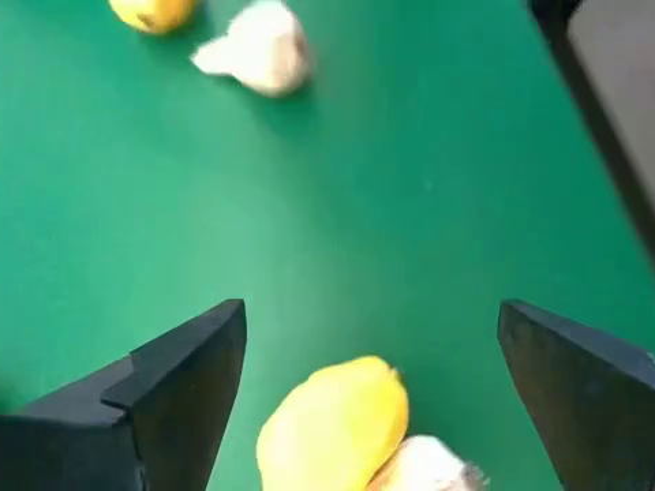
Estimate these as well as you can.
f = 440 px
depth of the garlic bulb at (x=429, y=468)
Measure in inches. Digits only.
6.4
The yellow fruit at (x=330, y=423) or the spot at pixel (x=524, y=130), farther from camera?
spot at pixel (x=524, y=130)
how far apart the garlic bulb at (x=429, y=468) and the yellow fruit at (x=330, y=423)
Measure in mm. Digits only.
41
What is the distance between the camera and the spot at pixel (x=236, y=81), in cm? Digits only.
26.4
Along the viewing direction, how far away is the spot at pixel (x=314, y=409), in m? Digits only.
0.167
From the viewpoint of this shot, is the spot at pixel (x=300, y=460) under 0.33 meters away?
Yep.
